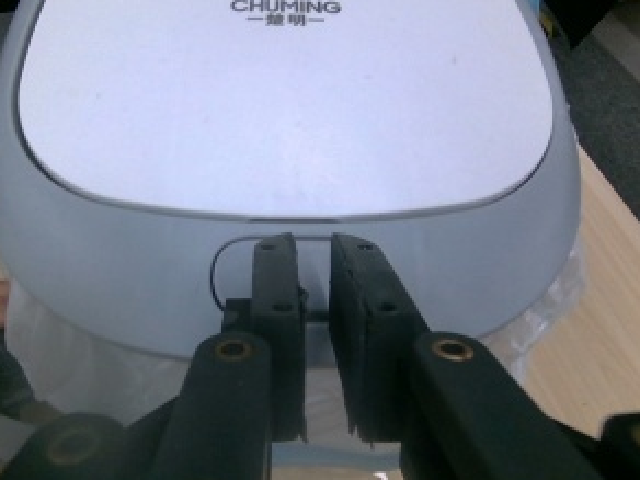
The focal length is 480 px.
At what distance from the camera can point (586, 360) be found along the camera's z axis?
1.282ft

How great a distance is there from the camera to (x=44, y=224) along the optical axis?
0.12m

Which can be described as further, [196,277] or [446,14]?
[446,14]

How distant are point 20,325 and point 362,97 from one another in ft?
0.38

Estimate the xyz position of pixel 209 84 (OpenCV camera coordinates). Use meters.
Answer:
(-0.031, -0.043, 0.130)

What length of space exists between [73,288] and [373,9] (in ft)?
0.42

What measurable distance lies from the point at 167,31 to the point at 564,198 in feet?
0.41

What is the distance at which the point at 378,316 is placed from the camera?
7.6cm

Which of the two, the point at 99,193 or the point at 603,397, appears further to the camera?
the point at 603,397

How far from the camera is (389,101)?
0.14 metres

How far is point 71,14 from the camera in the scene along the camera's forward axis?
5.63 inches

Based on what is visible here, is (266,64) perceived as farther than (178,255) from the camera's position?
Yes

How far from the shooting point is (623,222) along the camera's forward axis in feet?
1.51

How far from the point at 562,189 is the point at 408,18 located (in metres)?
0.07

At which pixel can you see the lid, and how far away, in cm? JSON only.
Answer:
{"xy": [290, 104], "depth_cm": 12.9}

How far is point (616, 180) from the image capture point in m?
1.35

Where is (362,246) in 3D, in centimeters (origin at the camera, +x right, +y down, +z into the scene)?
(0.8, 0.1, 9.6)

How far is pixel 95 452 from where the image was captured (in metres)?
0.05
